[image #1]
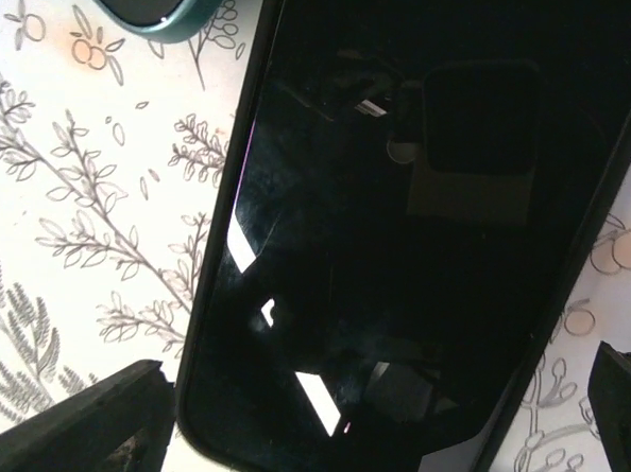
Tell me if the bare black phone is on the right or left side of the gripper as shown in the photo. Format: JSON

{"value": "right"}

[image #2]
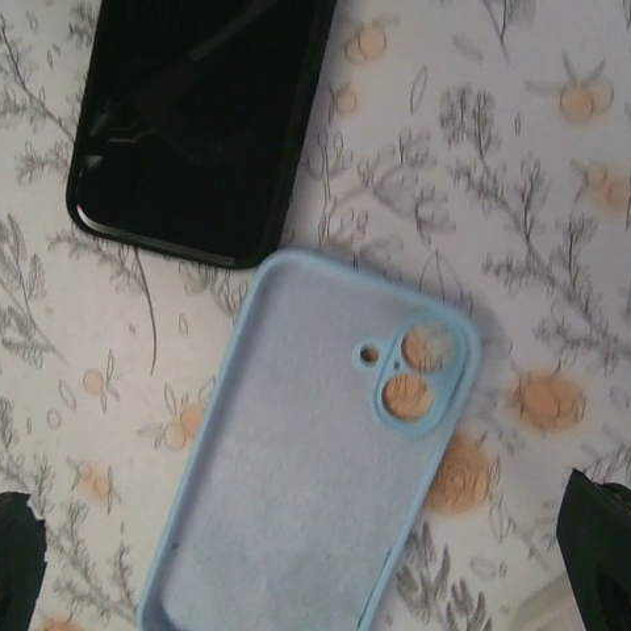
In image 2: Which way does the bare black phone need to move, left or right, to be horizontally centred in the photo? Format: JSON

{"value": "right"}

